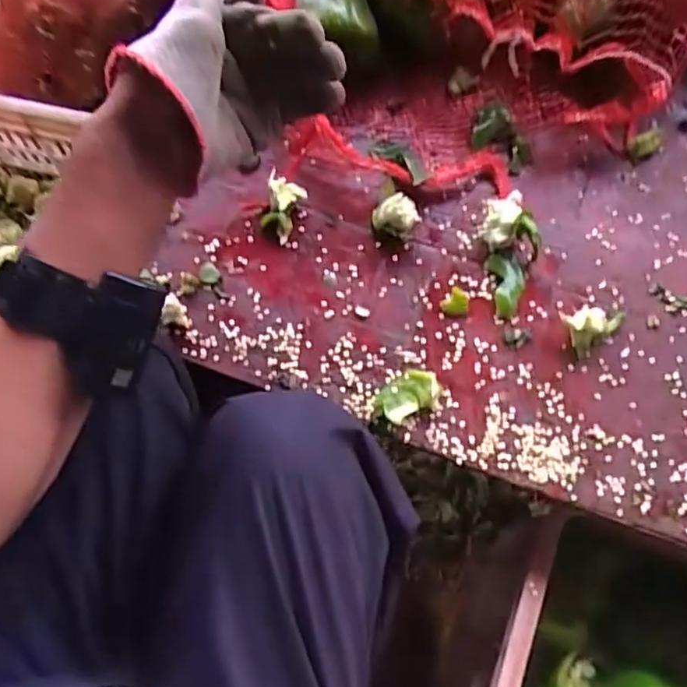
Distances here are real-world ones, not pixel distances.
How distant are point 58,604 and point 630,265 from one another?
1.598ft

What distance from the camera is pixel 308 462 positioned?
36.5cm

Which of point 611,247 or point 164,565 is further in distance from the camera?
point 611,247

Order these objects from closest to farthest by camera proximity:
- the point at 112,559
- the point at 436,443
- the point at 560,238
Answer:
the point at 112,559
the point at 436,443
the point at 560,238

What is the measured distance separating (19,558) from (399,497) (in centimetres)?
23.8

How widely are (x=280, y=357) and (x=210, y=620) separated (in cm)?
19.5

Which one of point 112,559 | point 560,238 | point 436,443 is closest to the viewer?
point 112,559

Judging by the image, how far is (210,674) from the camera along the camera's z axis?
0.352 meters

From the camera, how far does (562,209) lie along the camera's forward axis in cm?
50.2

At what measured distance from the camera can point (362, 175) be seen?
1.683ft

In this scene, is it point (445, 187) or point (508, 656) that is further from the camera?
point (445, 187)

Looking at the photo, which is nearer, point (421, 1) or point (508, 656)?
point (508, 656)

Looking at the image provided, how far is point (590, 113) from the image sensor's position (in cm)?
49.6

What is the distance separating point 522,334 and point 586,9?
0.272 metres

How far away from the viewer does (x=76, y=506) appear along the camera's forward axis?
0.367 metres

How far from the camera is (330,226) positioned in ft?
1.692

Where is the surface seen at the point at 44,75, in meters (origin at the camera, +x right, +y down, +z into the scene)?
(-0.382, -0.343, 0.760)

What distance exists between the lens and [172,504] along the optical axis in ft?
1.310

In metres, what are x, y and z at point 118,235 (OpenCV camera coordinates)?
(-0.127, -0.061, 0.335)

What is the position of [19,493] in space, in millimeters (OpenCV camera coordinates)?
(-184, 85, 340)

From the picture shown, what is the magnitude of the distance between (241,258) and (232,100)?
145mm

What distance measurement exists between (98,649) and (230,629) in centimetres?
9.9

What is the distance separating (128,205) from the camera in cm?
33.8
